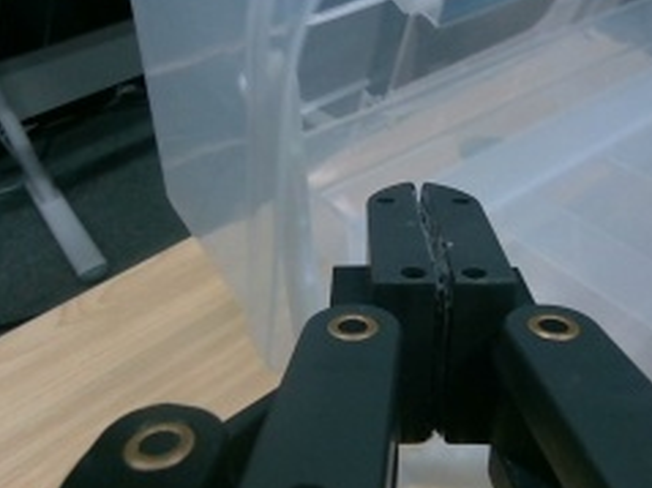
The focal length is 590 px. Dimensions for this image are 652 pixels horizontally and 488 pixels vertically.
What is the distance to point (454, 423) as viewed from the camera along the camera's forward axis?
8.9 centimetres

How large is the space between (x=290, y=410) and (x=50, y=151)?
6.525 ft

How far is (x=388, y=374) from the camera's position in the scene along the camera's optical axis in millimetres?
68

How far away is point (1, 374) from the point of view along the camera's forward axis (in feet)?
1.245

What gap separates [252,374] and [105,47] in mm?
1426

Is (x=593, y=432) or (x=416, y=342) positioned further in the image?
(x=416, y=342)

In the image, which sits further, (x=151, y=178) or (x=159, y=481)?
(x=151, y=178)

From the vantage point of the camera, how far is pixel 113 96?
2.022 meters

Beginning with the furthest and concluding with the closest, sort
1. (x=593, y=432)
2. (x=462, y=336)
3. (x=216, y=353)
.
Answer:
1. (x=216, y=353)
2. (x=462, y=336)
3. (x=593, y=432)

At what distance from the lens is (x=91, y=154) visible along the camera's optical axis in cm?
182.5

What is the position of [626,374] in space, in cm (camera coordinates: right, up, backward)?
(3.4, -1.5, -6.4)

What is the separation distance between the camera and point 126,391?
35.8cm

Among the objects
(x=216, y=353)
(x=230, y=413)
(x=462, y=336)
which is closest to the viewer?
(x=462, y=336)

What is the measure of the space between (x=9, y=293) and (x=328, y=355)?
1527 millimetres

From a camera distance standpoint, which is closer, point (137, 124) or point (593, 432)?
point (593, 432)

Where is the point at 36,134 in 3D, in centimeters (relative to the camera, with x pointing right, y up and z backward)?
(-89.8, 34.2, -192.9)

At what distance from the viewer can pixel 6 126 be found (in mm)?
1457

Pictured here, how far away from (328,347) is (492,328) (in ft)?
0.086

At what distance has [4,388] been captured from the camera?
37.1 cm

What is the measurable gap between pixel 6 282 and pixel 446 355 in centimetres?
155.8

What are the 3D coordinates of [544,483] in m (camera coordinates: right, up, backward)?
(0.028, -0.031, -0.073)

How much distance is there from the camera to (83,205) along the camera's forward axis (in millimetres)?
1637
